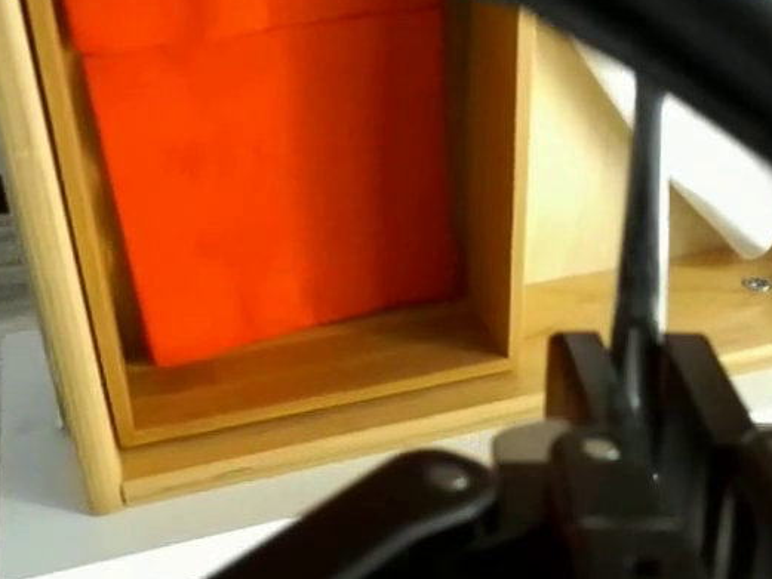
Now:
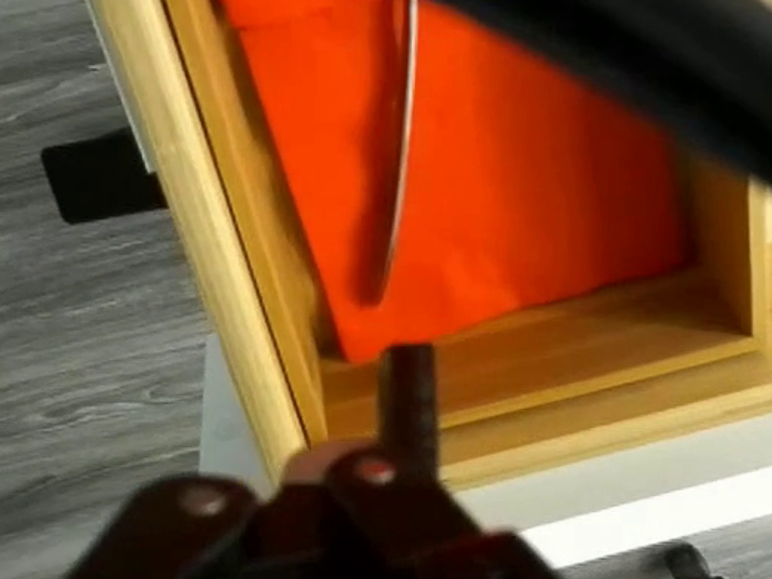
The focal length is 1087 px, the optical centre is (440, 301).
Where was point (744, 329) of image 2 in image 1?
[502, 351]
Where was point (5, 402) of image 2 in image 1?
out of view
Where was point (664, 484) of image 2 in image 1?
hidden
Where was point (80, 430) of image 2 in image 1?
out of view
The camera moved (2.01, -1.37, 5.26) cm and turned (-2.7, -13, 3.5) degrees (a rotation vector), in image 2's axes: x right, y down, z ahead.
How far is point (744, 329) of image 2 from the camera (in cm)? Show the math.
Same point in image 1: (502, 351)
Lens distortion: small
Without the rotation = (502, 351) rotated by (2.7, 13, -3.5) degrees = (758, 289)
Shift in y = 289 - 329 = -40 px
Pixels from centre = 289 - 301 = -12 px
Depth = (focal length * move down - pixels from centre * move ahead) / shift = (1087 * (-1.37) - (-12) * 5.26) / (-40) = (-1489.19 - (-63.12)) / (-40) = -1426.07 / (-40) = 35.7 cm
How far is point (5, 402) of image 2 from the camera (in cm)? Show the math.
Same point in image 1: out of view, so can't triangulate
Estimated depth ≈ 125.0 cm
